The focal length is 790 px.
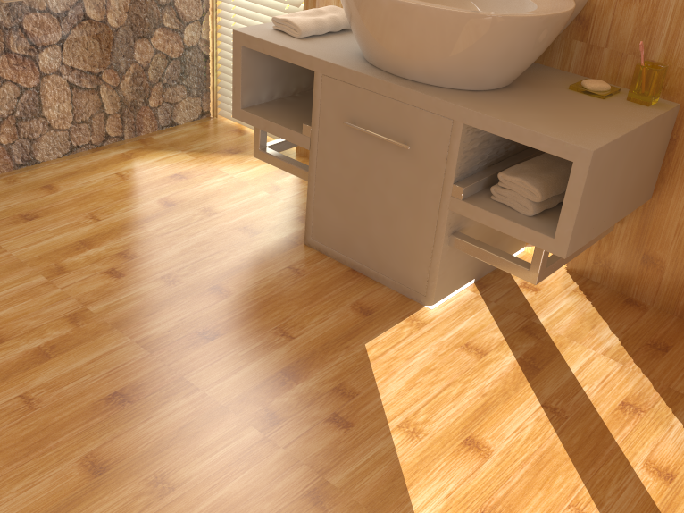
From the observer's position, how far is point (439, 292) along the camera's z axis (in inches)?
84.5

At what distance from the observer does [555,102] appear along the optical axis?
1958 millimetres

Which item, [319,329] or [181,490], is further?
[319,329]

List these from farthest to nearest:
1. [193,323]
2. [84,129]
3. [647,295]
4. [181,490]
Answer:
1. [84,129]
2. [647,295]
3. [193,323]
4. [181,490]

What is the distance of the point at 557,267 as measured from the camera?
2001 millimetres

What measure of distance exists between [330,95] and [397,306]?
1.95 feet

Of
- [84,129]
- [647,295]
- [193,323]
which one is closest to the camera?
[193,323]

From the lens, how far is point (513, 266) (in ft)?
6.43

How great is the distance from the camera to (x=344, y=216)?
226 cm

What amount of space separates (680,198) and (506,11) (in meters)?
0.68

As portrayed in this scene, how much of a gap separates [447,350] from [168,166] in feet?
4.38

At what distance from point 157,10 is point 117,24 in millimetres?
173

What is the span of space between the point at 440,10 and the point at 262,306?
2.83ft

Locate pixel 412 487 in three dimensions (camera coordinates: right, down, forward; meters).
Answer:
(0.14, 0.46, 1.58)

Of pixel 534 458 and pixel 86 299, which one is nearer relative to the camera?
pixel 534 458

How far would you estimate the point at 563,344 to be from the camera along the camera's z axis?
2059 mm

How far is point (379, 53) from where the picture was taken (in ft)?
6.64

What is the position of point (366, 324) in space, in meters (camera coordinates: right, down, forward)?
(0.06, 0.18, 2.07)

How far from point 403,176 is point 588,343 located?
0.66 m

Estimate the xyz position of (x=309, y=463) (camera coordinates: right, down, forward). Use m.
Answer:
(-0.07, 0.43, 1.62)

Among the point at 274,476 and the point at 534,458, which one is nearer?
the point at 274,476

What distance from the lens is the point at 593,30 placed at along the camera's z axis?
2118mm

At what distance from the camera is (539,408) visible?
1.82 meters
